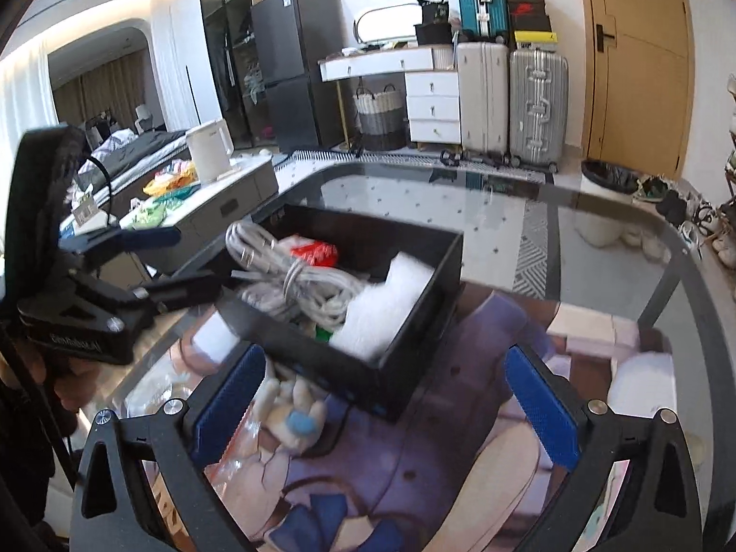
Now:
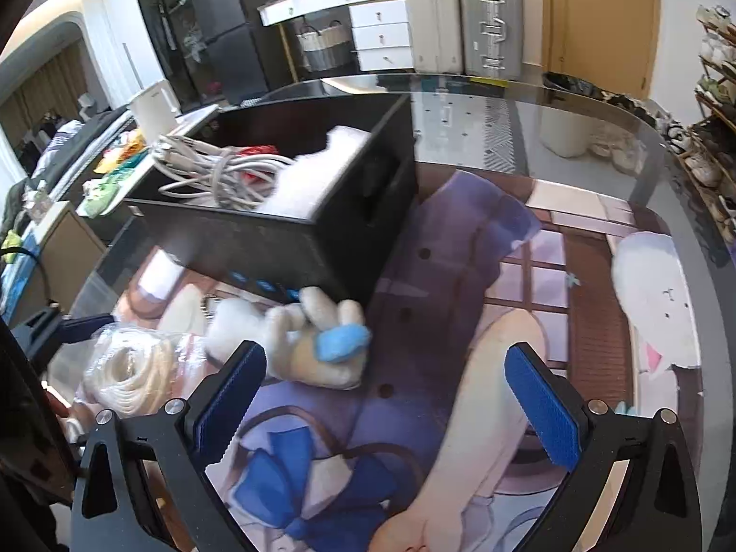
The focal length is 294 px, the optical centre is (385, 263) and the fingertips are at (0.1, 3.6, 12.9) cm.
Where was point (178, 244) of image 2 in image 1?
[238, 317]
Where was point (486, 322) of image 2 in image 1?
[495, 432]
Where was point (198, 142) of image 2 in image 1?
[271, 237]
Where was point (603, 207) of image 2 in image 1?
[613, 331]
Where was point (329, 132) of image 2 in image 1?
[392, 260]
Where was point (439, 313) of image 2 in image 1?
[459, 421]
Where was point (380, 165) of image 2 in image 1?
[432, 299]
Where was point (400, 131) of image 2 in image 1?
[451, 270]
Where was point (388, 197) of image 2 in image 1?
[434, 328]
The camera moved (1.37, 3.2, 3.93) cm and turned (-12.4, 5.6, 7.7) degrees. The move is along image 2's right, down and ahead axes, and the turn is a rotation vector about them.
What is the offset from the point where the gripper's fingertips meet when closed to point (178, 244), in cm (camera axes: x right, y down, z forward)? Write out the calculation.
In image 1: (238, 317)
Lens distortion: too large to triangulate
Estimated depth: about 15.4 cm
Right of the camera: about -13.4 cm
Down from the camera: about -1.3 cm
Offset = (right, down, depth) - fingertips = (-13.4, -1.3, 15.4) - (0.1, 3.6, 12.9) = (-13.5, -4.9, 2.5) cm
Would the fingertips close on that exact spot? no
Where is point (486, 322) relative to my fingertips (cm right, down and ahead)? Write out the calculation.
In image 1: (495, 432)
Lens distortion: too large to triangulate
Estimated depth: about 14.0 cm
Right of the camera: about 5.1 cm
Down from the camera: about 3.0 cm
Offset = (right, down, depth) - fingertips = (5.1, 3.0, 14.0) - (0.1, 3.6, 12.9) = (5.0, -0.6, 1.1) cm
Would the fingertips close on that exact spot? maybe
